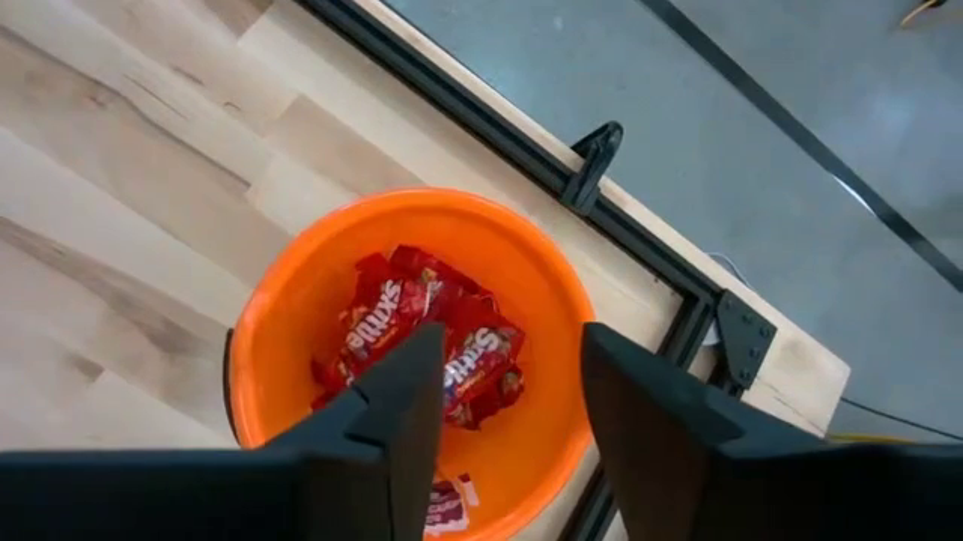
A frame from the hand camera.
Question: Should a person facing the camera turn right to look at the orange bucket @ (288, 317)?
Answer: yes

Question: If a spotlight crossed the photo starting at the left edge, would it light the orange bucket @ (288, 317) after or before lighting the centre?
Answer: before

